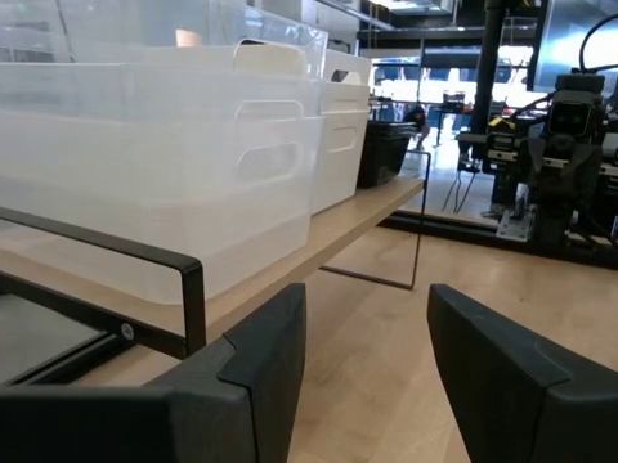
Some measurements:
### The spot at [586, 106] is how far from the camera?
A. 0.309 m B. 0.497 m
B

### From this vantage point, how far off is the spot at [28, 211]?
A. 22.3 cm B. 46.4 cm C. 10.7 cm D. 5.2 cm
A

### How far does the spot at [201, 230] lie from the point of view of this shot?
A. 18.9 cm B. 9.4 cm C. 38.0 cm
A

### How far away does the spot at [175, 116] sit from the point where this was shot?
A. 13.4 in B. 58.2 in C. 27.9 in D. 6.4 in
D

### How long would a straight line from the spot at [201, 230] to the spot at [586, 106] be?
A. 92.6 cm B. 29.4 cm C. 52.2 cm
C

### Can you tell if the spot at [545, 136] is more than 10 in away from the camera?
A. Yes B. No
A

